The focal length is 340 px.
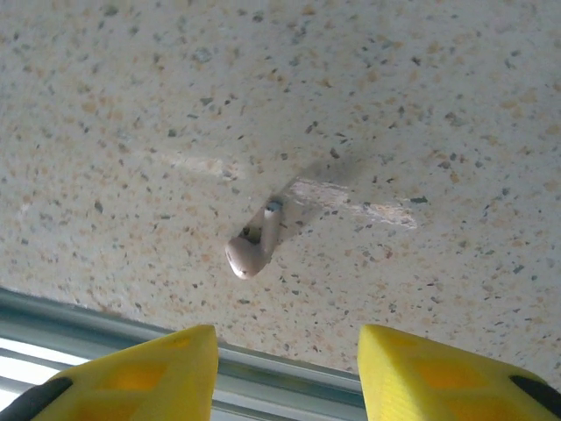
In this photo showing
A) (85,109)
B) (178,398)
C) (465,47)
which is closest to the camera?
(178,398)

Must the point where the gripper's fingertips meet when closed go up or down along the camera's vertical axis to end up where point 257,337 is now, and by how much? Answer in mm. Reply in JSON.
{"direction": "down", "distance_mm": 24}

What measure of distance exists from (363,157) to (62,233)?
5.18 inches

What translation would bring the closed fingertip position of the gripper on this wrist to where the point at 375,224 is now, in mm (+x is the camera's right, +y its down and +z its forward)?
(33, -31, 33)

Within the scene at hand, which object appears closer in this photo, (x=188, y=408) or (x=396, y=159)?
(x=188, y=408)

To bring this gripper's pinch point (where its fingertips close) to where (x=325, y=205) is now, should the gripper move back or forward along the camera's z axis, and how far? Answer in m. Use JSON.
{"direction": "forward", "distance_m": 0.032}

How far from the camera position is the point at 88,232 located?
0.147 metres

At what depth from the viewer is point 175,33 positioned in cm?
10.4

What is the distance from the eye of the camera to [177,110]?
0.115 m

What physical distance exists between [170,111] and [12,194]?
8.5 cm

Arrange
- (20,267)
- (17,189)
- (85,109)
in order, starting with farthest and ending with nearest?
(20,267) > (17,189) > (85,109)

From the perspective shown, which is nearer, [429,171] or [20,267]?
[429,171]

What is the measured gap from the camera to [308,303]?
14.9 centimetres

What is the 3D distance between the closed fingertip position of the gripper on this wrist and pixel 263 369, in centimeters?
11.5

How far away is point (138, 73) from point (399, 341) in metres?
0.110

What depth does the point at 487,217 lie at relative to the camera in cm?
11.8

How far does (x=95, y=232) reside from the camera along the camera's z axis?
0.147 m

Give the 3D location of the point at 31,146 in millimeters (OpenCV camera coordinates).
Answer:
(-96, -26, 131)

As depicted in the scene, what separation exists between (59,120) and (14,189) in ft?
0.141

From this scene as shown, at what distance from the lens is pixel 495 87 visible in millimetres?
98

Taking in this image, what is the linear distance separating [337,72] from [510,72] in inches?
1.91

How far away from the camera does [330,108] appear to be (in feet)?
0.354

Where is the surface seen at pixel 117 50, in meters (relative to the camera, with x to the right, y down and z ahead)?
(-0.052, -0.052, 0.108)

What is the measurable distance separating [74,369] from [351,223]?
94 millimetres

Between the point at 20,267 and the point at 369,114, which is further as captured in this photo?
the point at 20,267

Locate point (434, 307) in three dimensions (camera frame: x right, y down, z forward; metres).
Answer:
(0.063, 0.038, 0.141)

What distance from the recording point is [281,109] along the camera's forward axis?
0.362 ft
